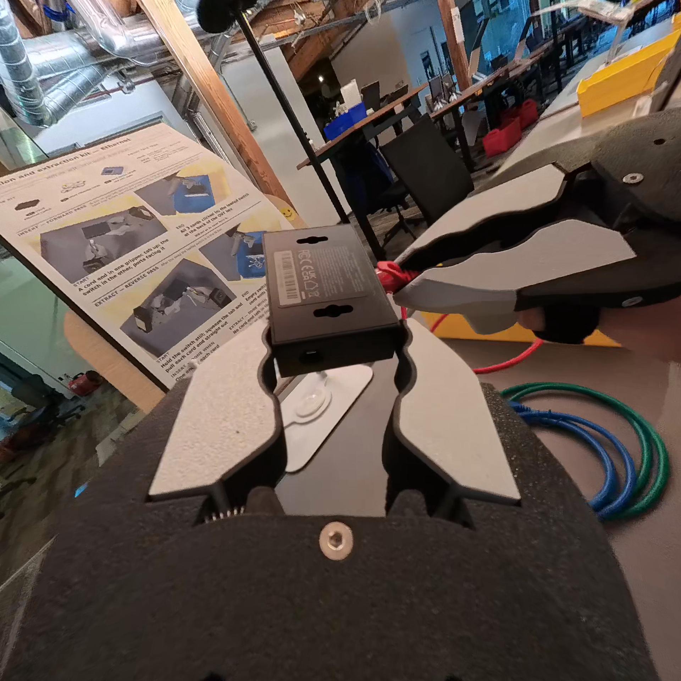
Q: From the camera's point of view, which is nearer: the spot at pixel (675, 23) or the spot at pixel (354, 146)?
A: spot at pixel (675, 23)
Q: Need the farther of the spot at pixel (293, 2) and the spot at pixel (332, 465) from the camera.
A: spot at pixel (293, 2)
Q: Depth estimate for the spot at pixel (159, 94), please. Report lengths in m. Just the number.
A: 3.27
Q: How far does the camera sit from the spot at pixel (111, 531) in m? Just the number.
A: 0.05
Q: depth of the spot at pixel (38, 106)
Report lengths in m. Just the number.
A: 2.20
